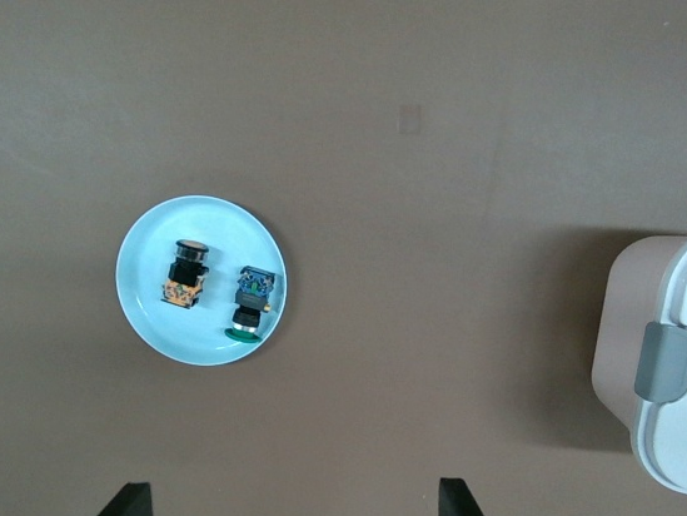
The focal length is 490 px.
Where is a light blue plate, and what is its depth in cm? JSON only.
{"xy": [190, 335], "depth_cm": 54.8}
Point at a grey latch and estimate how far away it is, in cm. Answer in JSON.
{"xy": [668, 345], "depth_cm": 37.9}
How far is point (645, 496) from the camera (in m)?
0.573
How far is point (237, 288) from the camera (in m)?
0.537
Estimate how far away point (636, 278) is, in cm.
44.4
